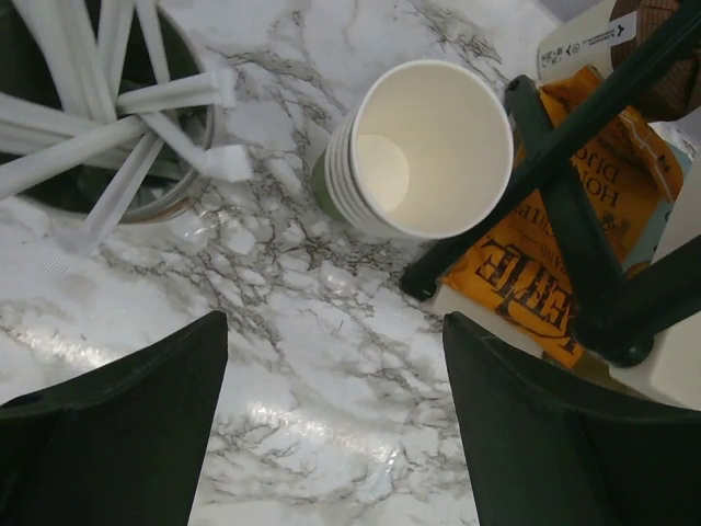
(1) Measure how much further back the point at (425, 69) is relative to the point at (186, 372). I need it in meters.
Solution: 0.102 metres
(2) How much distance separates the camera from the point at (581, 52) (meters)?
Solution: 0.386 metres
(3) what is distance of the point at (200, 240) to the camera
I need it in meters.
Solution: 0.349 metres
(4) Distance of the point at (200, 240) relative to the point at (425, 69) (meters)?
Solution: 0.224 metres
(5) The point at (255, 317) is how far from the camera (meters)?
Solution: 0.368 metres
